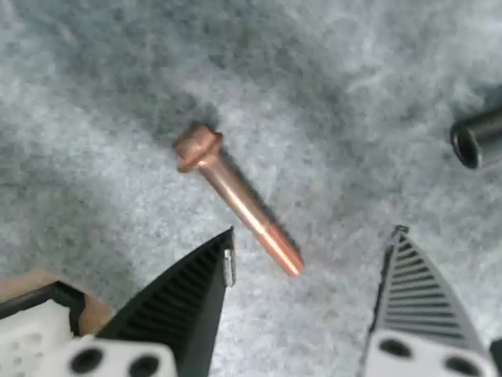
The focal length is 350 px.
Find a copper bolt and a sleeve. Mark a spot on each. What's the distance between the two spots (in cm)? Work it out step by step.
Copper bolt: at (236, 197), depth ≈ 13.8 cm
Sleeve: at (478, 137), depth ≈ 12.8 cm
Offset in the image plane ≈ 9.1 cm
Depth offset = 13.8 - 12.8 = 1.0 cm
Straight-line distance = √(offset in the image plane² + depth offset²) = √(9.1² + 1.0²) = 9.2 cm
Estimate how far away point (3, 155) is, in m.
0.14
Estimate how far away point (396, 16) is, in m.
0.12
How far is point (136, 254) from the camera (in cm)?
15.2
